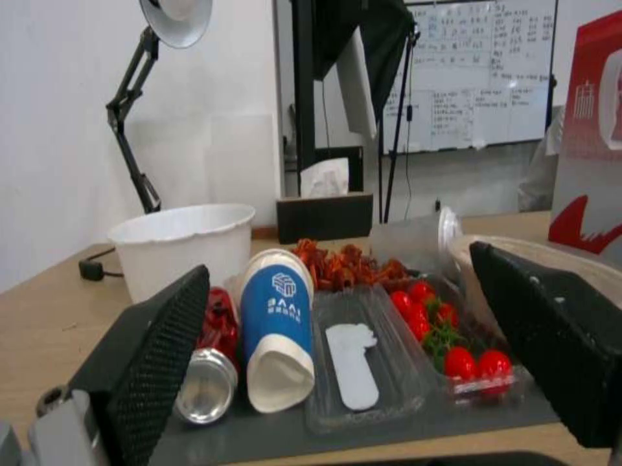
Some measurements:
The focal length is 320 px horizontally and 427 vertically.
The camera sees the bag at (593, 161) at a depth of 45.0 cm.
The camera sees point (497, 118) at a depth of 264.4 cm.
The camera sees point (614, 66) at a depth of 41.0 cm.
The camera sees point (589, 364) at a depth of 6.7 cm.
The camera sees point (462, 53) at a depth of 250.4 cm.
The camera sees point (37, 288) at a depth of 57.8 cm.
